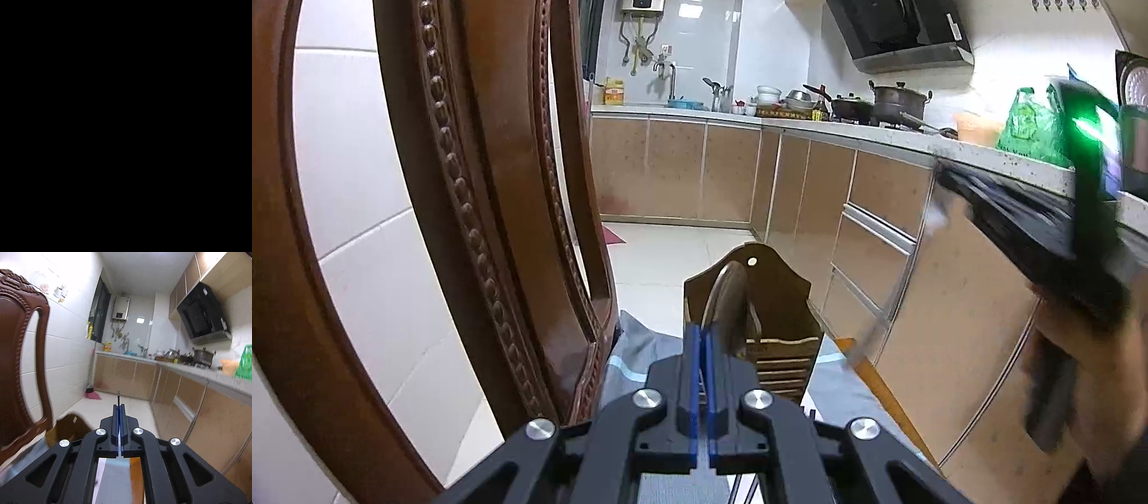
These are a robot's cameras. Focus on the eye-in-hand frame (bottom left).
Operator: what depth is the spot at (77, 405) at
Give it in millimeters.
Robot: about 1543 millimeters
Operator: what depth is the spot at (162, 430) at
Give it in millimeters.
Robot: about 1110 millimeters
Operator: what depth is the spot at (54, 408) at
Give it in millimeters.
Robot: about 1063 millimeters
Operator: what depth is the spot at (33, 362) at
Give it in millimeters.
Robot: about 686 millimeters
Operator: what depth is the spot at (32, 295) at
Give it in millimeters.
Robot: about 240 millimeters
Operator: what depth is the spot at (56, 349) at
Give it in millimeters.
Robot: about 953 millimeters
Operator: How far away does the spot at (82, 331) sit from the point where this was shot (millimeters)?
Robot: about 1386 millimeters
